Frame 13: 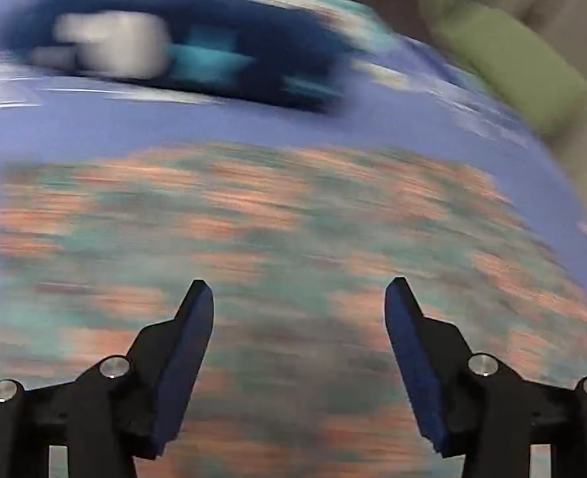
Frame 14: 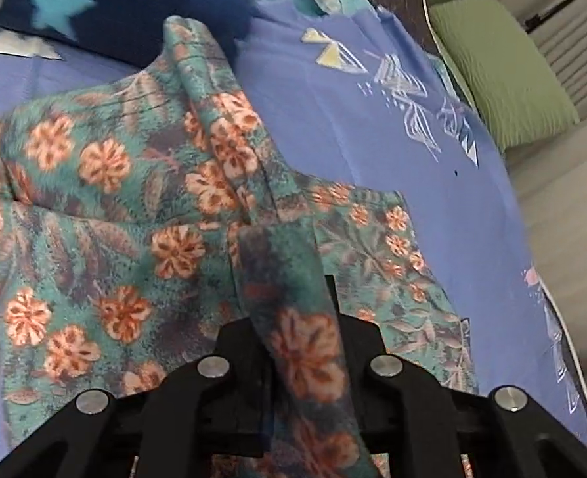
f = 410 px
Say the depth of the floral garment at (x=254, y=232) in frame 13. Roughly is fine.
24 centimeters
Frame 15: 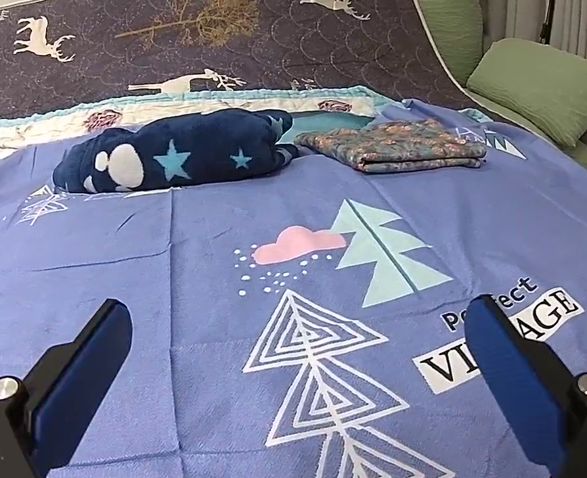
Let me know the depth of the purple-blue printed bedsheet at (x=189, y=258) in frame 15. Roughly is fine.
37 centimeters
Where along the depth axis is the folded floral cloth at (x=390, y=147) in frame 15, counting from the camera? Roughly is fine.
53 centimeters
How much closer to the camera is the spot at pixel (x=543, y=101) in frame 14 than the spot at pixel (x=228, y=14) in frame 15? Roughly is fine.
21 centimeters
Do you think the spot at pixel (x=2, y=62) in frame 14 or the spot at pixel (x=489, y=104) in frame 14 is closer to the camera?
the spot at pixel (x=2, y=62) in frame 14
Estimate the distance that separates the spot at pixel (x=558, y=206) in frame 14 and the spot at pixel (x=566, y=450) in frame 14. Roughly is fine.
129 centimeters
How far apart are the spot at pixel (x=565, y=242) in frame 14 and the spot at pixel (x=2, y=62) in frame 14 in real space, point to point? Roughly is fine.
137 centimeters
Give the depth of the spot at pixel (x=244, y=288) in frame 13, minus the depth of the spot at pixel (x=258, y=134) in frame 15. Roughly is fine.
-28 centimeters
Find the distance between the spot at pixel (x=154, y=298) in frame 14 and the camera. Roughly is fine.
13 centimeters
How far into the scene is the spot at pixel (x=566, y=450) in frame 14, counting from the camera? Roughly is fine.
5 centimeters
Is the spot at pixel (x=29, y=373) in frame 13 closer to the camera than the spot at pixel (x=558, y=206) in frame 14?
yes
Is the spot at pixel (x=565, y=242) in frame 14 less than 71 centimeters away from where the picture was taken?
no
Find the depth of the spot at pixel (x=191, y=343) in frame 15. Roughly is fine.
29 centimeters
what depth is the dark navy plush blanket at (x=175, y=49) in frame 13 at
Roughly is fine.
32 centimeters
